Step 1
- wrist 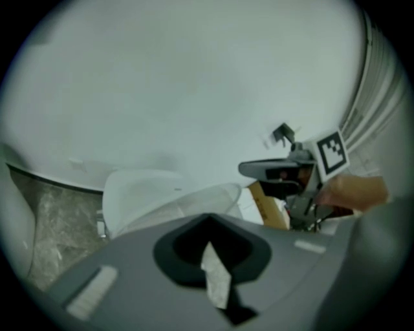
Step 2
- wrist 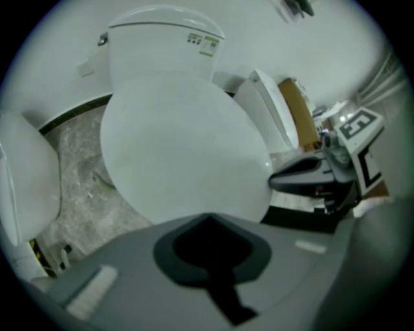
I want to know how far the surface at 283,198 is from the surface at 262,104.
133.5 centimetres
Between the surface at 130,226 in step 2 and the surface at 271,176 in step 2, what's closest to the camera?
The surface at 271,176 in step 2
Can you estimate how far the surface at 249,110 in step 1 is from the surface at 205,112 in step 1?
19.3 centimetres
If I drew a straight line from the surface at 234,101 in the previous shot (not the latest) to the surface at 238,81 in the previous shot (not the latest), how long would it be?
7.7 centimetres
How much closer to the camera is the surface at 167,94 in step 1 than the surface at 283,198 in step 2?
95.8 centimetres
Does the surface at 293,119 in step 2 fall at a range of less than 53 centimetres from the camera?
No
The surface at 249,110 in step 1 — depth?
36.3 centimetres
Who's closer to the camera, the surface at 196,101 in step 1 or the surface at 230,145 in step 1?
The surface at 196,101 in step 1
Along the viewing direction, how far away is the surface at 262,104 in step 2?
57.1 centimetres
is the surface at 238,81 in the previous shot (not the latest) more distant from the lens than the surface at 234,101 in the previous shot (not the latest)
No
